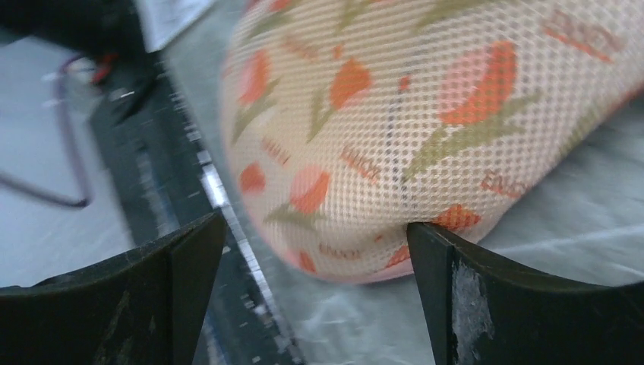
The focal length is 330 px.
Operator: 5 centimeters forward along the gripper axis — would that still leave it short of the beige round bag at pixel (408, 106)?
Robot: No.
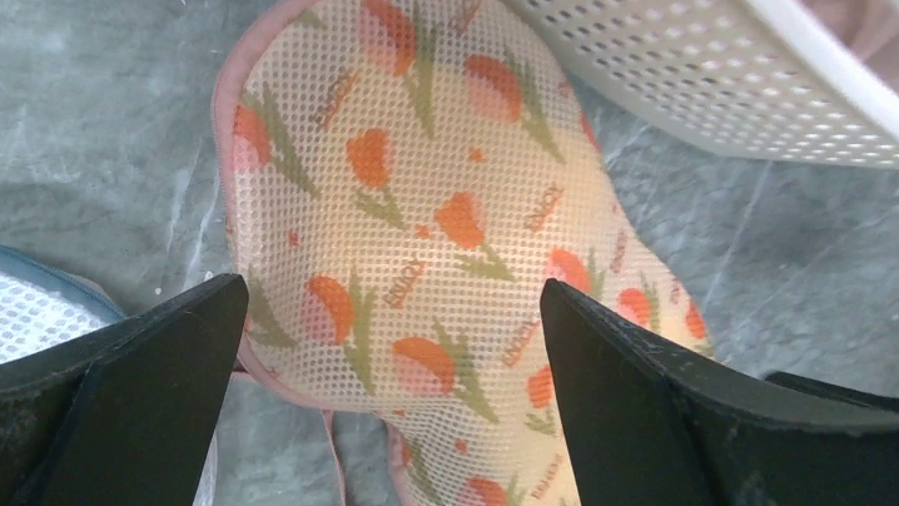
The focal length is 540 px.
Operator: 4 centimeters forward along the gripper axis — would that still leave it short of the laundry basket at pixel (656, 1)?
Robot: Yes.
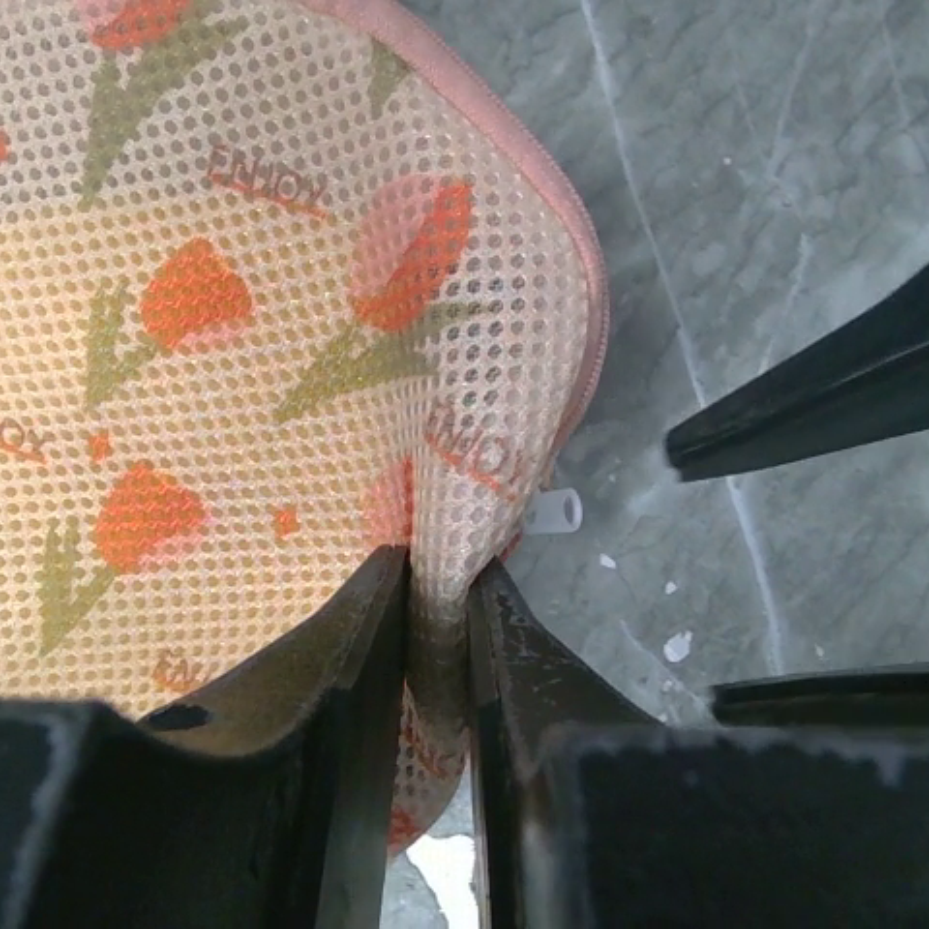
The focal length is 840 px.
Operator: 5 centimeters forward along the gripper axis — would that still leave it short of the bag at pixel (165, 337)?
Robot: No.
